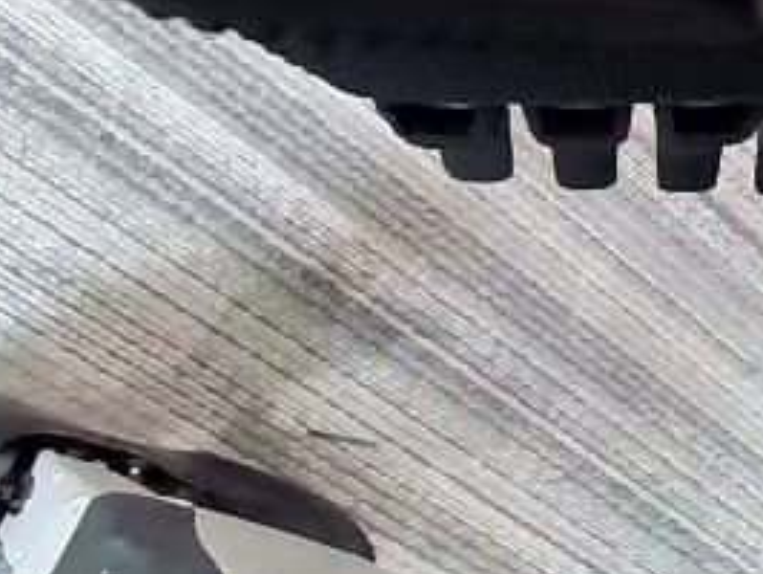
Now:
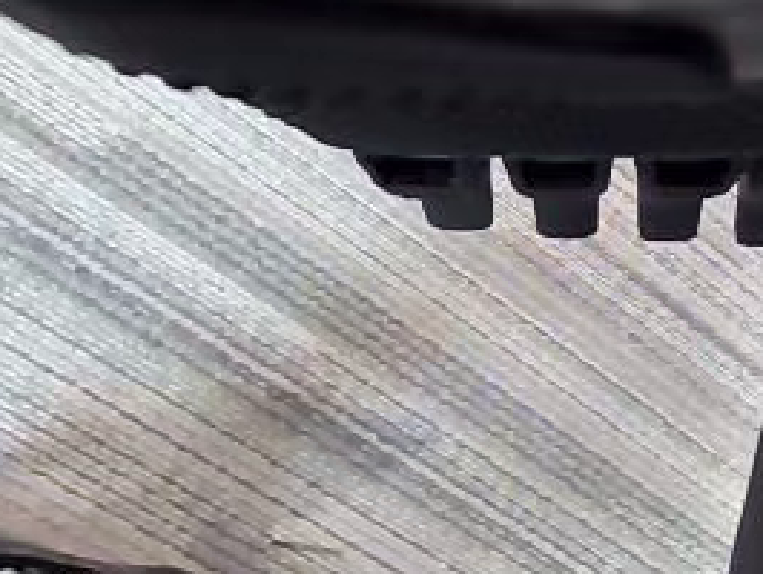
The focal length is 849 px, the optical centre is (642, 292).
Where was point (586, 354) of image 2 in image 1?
[628, 255]
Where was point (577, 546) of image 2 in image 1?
[609, 449]
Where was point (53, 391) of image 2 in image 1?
[80, 266]
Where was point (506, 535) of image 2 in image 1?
[540, 435]
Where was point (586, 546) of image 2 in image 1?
[618, 450]
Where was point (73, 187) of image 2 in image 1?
[95, 45]
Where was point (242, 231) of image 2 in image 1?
[274, 102]
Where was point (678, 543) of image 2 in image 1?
[708, 451]
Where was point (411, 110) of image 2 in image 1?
on the gripper
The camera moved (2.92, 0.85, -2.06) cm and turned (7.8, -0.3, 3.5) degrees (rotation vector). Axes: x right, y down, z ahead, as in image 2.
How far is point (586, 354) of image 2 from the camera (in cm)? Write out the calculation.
Match in image 1: (628, 255)
Lens distortion: small
Without the rotation = (628, 255) rotated by (-7.8, 0.3, -3.5) degrees = (634, 372)
Disparity in x = 634 - 586 = 48 px
Pixels from centre = 634 - 642 = -8 px
Depth = (focal length × move right - pixels from centre × move ahead) / disparity = (849 × 2.92 - (-8) × (-2.06)) / 48 = (2479.08 - 16.48) / 48 = 2462.6 / 48 = 51.3 cm
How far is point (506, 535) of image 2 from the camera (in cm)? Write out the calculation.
Match in image 1: (540, 435)
Lens distortion: small
Without the rotation = (540, 435) rotated by (-7.8, 0.3, -3.5) degrees = (554, 563)
Disparity in x = 554 - 506 = 48 px
Pixels from centre = 554 - 642 = -88 px
Depth = (focal length × move right - pixels from centre × move ahead) / disparity = (849 × 2.92 - (-88) × (-2.06)) / 48 = (2479.08 - 181.28) / 48 = 2297.8 / 48 = 47.9 cm
